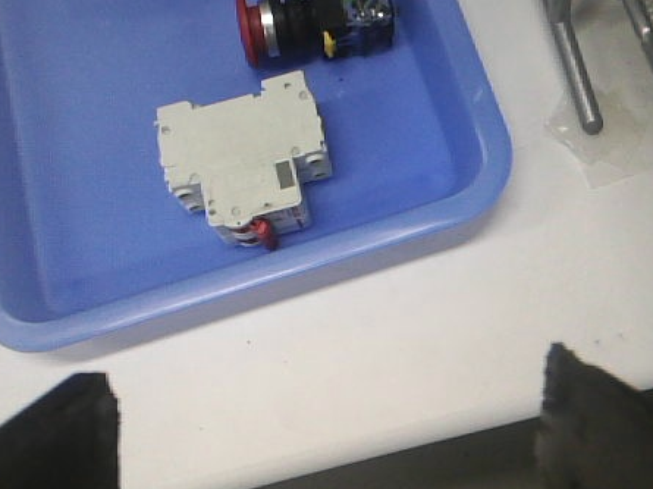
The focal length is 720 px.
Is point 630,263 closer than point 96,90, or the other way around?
point 630,263

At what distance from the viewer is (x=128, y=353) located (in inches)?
13.79

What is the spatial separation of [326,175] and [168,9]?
0.451ft

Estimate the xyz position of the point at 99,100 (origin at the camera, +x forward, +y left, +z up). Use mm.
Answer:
(390, 122, 77)

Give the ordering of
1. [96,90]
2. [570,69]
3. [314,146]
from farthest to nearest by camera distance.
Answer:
1. [96,90]
2. [570,69]
3. [314,146]

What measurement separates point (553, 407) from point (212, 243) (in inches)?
10.55

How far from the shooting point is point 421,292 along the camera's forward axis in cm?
34.4

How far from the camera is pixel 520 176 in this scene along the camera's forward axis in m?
0.36

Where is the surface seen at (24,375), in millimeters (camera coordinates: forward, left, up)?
(354, 148, -64)

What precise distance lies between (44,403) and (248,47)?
0.945 feet

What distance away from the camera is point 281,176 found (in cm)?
32.8

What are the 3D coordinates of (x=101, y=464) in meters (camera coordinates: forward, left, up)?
(0.102, 0.032, -0.031)

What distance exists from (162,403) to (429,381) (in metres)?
0.13

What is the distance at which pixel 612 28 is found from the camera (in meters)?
0.38

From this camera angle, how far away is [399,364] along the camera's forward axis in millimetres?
336

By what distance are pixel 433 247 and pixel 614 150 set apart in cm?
10.2

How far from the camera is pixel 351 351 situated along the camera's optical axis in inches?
13.39

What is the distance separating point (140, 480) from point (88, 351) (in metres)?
0.07

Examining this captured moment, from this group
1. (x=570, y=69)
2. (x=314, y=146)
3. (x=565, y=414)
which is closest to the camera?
(x=565, y=414)

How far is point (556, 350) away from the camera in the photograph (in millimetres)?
111

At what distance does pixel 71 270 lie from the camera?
14.25 inches

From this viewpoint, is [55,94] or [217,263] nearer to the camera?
[217,263]

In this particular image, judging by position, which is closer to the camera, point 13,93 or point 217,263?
point 217,263
